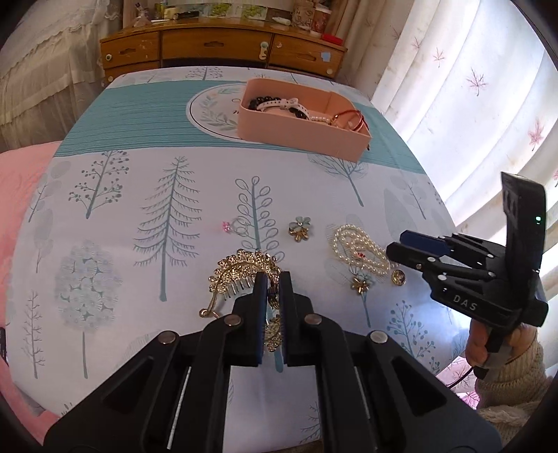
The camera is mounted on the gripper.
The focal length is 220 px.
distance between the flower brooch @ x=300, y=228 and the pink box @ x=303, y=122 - 132 mm
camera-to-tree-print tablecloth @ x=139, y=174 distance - 205 mm
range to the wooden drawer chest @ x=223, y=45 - 681 mm
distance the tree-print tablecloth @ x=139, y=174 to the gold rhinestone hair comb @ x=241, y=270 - 169 mm
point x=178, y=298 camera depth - 151 mm
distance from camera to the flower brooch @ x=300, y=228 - 208 mm
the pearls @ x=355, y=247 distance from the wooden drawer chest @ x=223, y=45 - 955 mm
